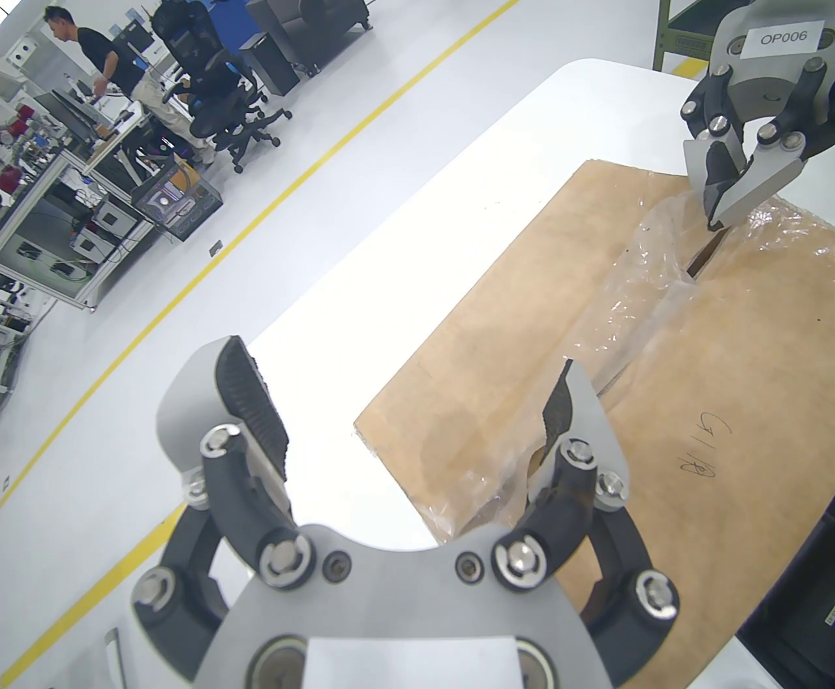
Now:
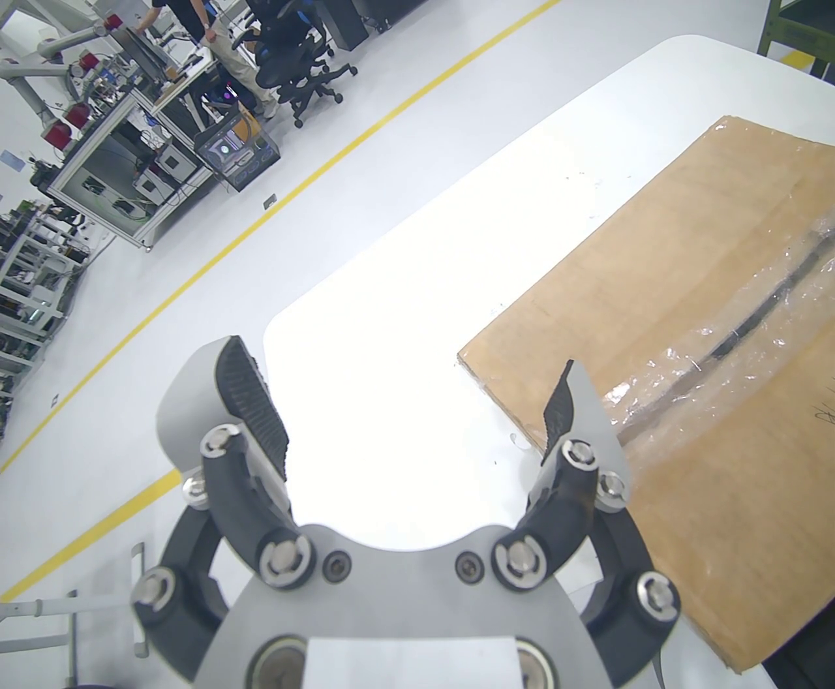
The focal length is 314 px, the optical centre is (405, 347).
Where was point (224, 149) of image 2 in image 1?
[164, 200]
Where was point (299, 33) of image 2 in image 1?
[230, 83]
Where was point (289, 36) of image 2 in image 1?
[220, 86]
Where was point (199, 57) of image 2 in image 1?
[130, 113]
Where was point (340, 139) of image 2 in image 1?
[281, 181]
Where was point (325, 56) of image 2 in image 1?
[258, 102]
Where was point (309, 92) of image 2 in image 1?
[246, 139]
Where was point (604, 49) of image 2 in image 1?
[518, 76]
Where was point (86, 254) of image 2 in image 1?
[27, 322]
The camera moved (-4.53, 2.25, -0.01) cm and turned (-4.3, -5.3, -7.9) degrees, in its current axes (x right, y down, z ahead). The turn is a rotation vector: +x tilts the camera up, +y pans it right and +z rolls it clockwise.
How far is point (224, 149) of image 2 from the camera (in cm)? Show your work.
In image 1: (164, 200)
Lens distortion: too large to triangulate
Estimated depth ≈ 235.8 cm
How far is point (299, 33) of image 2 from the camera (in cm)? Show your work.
In image 1: (230, 83)
Lens distortion: too large to triangulate
Estimated depth ≈ 227.2 cm
